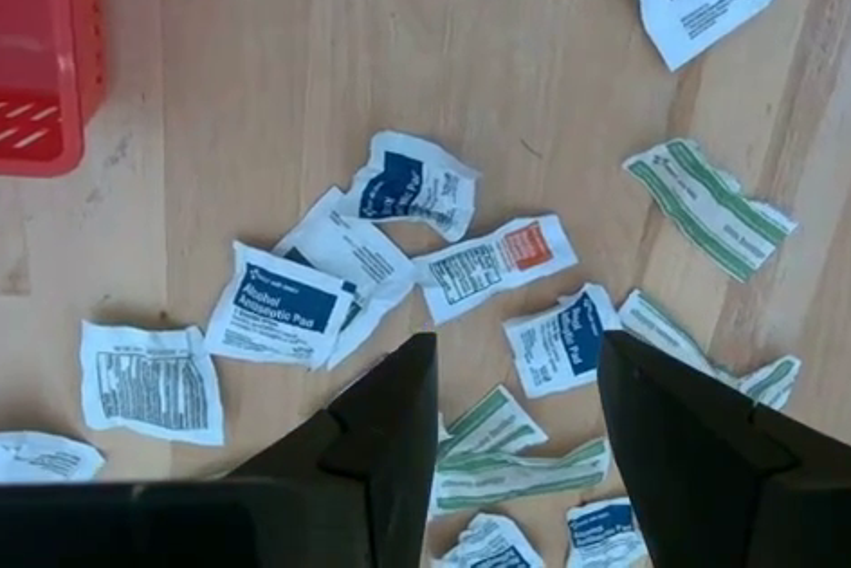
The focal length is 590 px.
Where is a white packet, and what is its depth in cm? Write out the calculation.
Pixel: (489, 264)
Edge pixels: (424, 292), (565, 236)
Apparent size = √((565 − 424)² + (292 − 236)²) = 152 px
True size ≈ 6.1 cm
Distance = focal length × true size / apparent size = 590 × 6.1 / 152 = 23.7 cm
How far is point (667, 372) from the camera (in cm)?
8.5
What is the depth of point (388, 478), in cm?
6.7
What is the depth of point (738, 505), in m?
0.061
